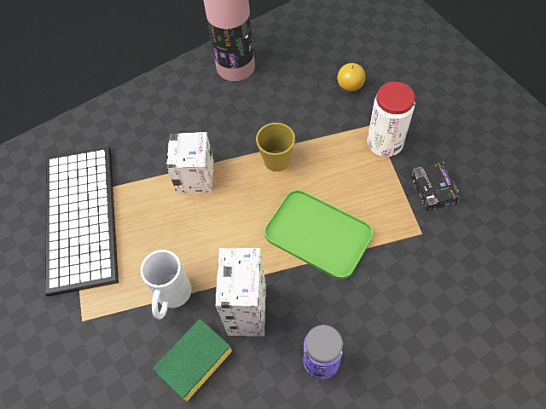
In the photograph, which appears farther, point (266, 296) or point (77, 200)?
point (77, 200)

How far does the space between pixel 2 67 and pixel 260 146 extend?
1801 mm

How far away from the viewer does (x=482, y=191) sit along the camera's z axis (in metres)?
1.084

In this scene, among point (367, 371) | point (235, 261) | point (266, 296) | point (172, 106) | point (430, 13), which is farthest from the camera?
point (430, 13)

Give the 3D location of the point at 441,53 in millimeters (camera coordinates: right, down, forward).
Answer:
(379, -341, 1255)

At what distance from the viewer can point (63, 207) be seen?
108.3 cm

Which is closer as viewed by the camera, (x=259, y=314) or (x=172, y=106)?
(x=259, y=314)

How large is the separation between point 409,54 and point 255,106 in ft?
1.218

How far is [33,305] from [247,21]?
0.681 meters

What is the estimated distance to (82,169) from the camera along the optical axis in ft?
3.700

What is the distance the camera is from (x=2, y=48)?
245.5 cm

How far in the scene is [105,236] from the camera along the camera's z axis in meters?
1.050

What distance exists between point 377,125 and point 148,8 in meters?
1.825

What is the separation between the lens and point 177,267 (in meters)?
0.986

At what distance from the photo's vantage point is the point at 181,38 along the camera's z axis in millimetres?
2439

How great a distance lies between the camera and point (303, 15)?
132.9 cm

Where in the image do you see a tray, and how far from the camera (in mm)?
(319, 233), 1049 mm

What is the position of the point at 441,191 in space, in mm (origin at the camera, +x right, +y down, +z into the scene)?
(319, -25, 1056)
